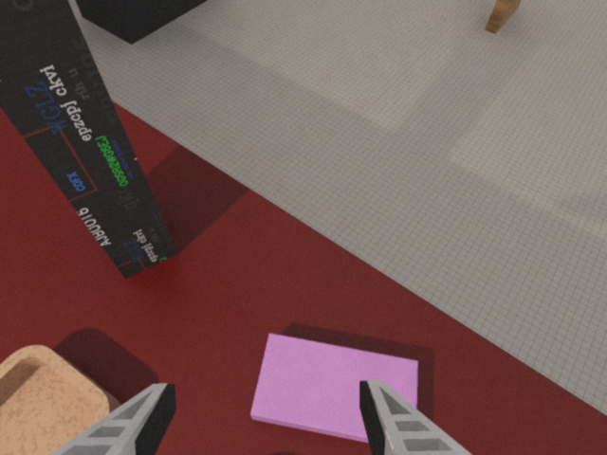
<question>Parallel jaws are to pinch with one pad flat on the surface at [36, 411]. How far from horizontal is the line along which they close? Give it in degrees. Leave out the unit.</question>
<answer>90</answer>
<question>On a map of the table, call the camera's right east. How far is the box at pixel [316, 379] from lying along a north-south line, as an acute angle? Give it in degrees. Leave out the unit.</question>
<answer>83</answer>
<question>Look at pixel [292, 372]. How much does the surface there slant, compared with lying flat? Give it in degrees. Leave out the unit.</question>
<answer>0</answer>
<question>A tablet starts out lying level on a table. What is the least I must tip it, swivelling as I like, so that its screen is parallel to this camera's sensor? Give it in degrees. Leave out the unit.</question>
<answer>33</answer>
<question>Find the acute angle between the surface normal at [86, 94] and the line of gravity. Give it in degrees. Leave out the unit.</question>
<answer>90</answer>
